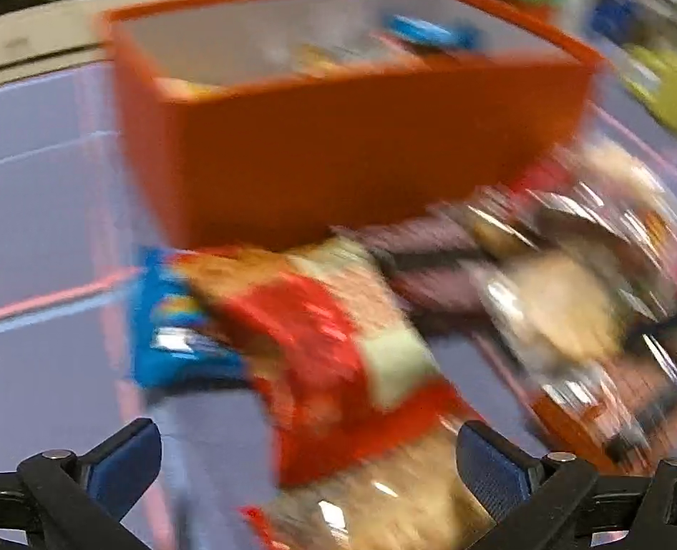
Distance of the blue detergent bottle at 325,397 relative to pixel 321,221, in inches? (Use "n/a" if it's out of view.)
n/a

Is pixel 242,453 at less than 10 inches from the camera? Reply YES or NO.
YES.

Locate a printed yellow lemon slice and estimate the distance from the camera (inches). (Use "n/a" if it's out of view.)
n/a

